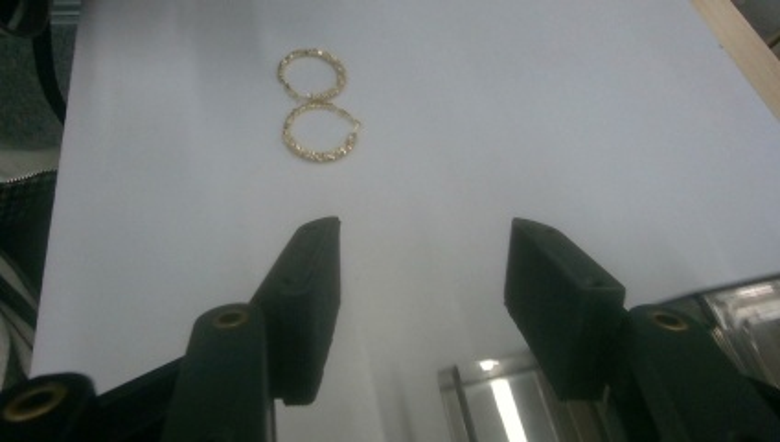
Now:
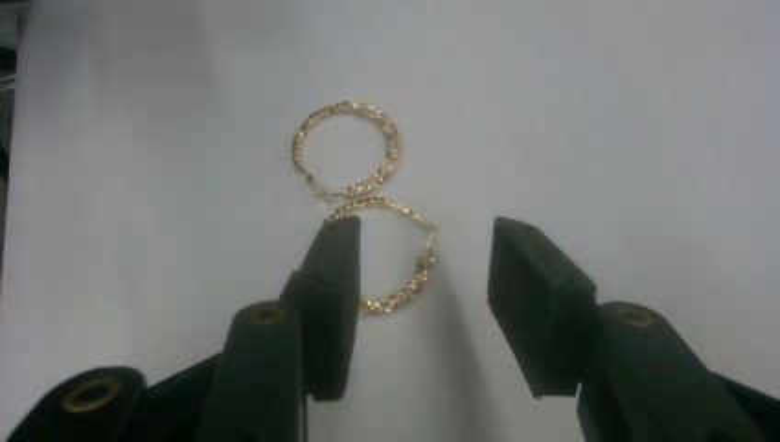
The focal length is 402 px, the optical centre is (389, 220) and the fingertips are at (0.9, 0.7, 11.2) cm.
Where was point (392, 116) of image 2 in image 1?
[344, 63]
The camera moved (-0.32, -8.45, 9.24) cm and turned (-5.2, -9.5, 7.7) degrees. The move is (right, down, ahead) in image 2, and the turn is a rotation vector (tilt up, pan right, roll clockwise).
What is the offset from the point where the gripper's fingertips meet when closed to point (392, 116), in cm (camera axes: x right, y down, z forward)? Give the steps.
Same point in image 1: (344, 63)
Lens distortion: small
Corrected for the turn = (344, 63) rotated by (5.2, 9.5, -7.7) degrees = (386, 24)
Disparity in y = 24 − 116 = -92 px
Pixels from centre = 24 − 220 = -196 px
Depth = (focal length × move down − pixels from centre × move ahead) ÷ disparity = (402 × (-8.45) − (-196) × 9.24) ÷ (-92) = (-3396.9 − (-1811.04)) ÷ (-92) = -1585.86 ÷ (-92) = 17.2 cm
Right of the camera = (x − centre x) × depth ÷ focal length = (392 − 389) × 17.2 ÷ 402 = 0.1 cm
Down from the camera = (y − centre y) × depth ÷ focal length = (116 − 220) × 17.2 ÷ 402 = -4.4 cm
Offset = (right, down, depth) − fingertips = (0.1, -4.4, 17.2) − (0.9, 0.7, 11.2) = (-0.8, -5.1, 6.0) cm
Between the fingers? no
